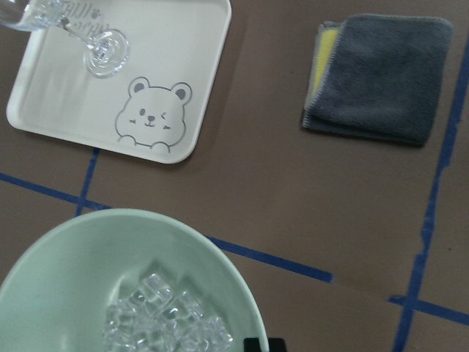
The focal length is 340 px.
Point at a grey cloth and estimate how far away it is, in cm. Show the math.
Location: (381, 77)
Endpoints: (312, 64), (440, 85)
Apparent span = √((440 - 312)² + (85 - 64)²) = 130 px
Actual span ≈ 12.6 cm
Depth = focal length × actual span / apparent span = 340 × 12.6 / 130 = 33.0 cm
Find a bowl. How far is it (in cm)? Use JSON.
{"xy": [88, 257], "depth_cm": 18.9}
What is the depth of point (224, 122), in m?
0.396
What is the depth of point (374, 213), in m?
0.332
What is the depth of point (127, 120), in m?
0.435
